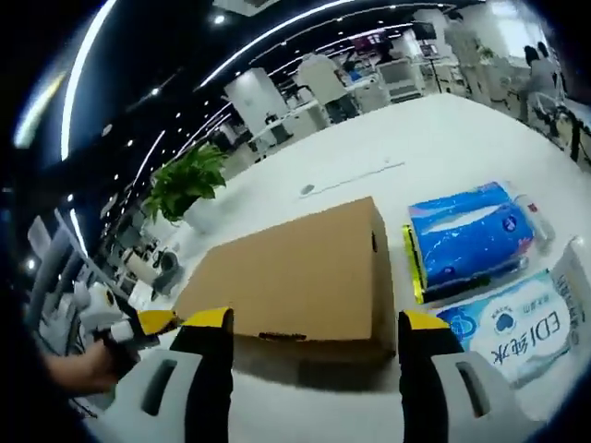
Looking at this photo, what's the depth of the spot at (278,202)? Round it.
The camera is 21 inches from the spot at (278,202).

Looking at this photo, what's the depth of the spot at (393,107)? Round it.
The camera is 29 inches from the spot at (393,107).

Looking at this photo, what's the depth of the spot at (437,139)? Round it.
The camera is 15 inches from the spot at (437,139).

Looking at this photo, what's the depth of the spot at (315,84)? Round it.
The camera is 80 inches from the spot at (315,84).

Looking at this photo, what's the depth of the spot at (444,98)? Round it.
The camera is 23 inches from the spot at (444,98).

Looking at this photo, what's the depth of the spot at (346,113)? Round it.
The camera is 91 inches from the spot at (346,113).

